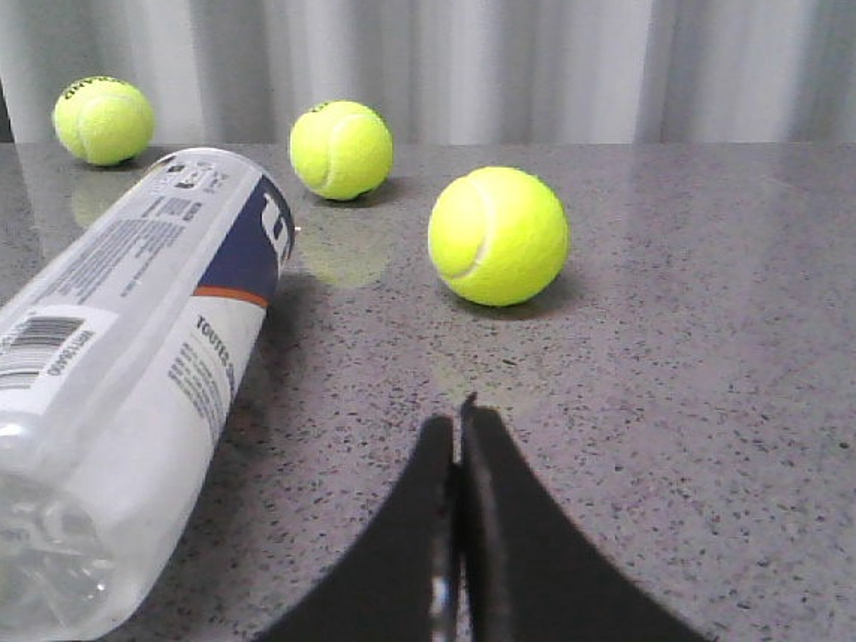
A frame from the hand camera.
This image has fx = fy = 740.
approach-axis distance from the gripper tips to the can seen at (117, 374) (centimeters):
6
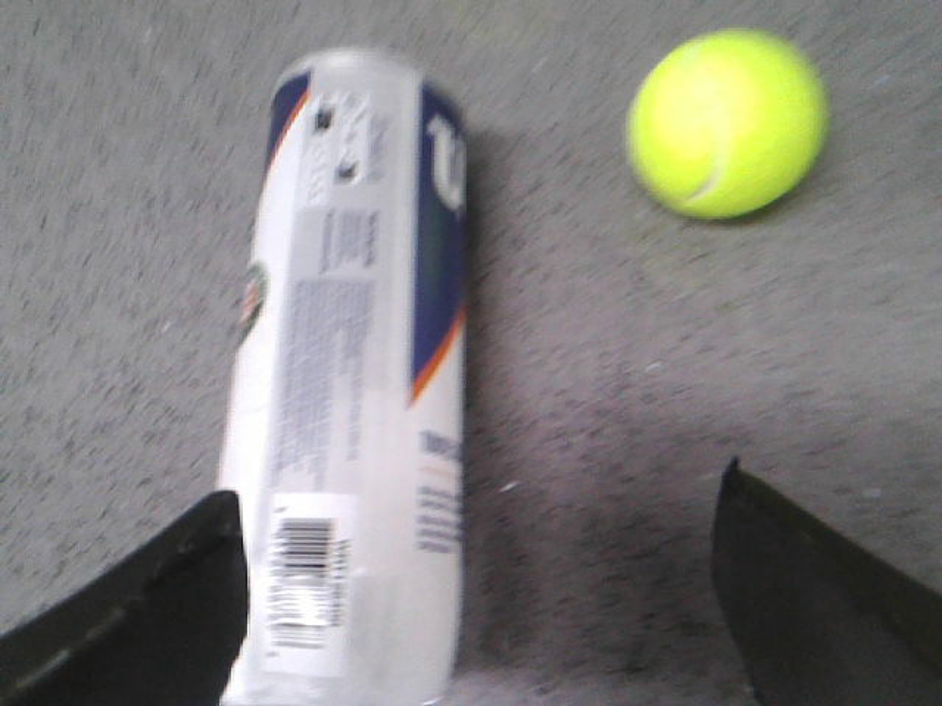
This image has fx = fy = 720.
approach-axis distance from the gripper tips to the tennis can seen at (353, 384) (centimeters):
9
